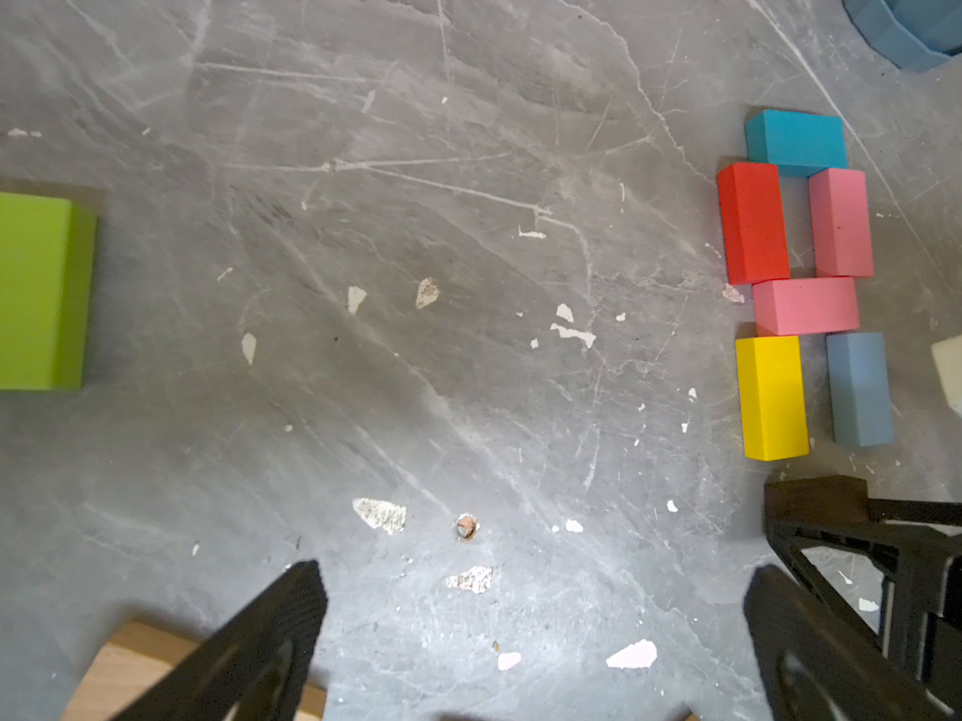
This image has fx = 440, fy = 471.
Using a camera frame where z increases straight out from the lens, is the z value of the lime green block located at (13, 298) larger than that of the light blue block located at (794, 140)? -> No.
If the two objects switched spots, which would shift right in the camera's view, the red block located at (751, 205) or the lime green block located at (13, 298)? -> The lime green block.
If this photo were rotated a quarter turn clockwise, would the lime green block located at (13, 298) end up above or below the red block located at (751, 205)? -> Above.
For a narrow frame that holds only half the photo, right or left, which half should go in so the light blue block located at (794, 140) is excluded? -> Left.
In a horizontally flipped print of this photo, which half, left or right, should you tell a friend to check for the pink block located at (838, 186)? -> Left.
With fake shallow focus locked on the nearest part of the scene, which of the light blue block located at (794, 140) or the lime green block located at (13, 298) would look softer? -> The light blue block.
